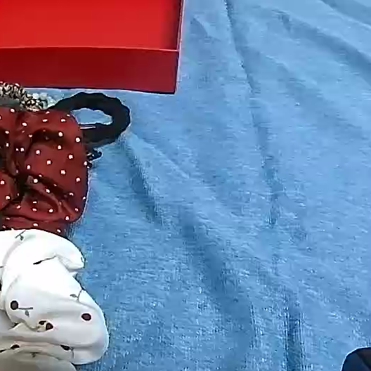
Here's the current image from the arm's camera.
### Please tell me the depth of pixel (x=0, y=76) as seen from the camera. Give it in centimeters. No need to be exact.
30 centimeters

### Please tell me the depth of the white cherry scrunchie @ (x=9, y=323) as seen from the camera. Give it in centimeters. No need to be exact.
14 centimeters

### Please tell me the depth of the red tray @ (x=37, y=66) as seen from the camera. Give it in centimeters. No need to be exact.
30 centimeters

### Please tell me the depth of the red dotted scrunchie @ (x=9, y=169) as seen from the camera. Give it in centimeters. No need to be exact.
19 centimeters

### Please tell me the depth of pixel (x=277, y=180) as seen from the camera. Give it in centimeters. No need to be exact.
26 centimeters

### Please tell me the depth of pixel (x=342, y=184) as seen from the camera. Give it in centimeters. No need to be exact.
26 centimeters

